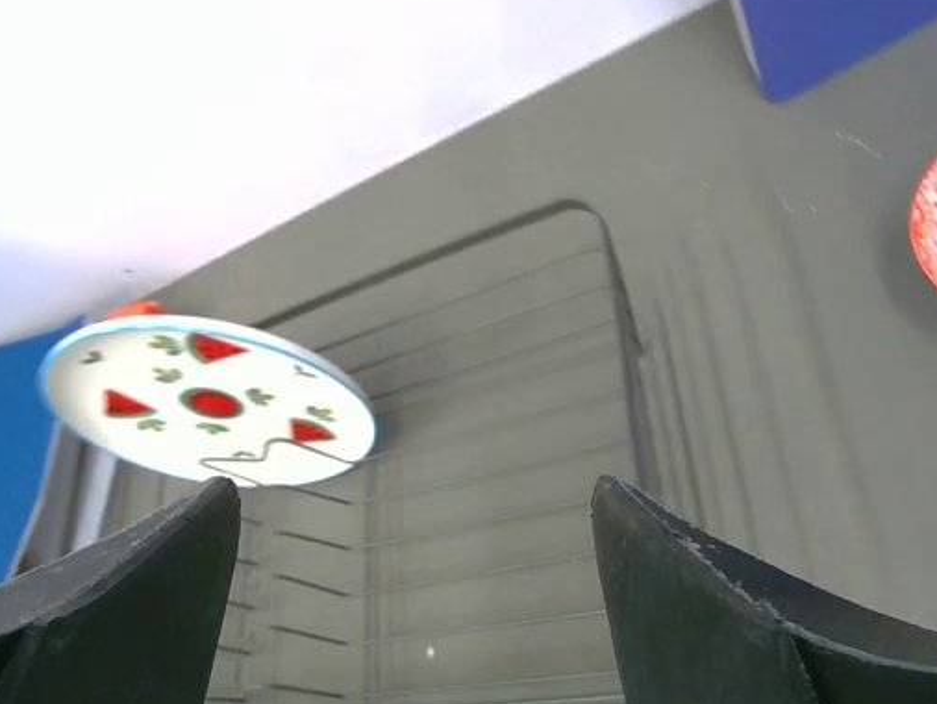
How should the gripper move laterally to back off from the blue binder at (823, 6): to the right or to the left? left
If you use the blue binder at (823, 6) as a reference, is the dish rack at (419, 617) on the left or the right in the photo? left
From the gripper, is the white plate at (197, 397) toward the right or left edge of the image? left
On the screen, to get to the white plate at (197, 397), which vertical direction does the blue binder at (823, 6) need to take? down
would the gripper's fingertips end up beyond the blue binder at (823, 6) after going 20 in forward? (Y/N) Y
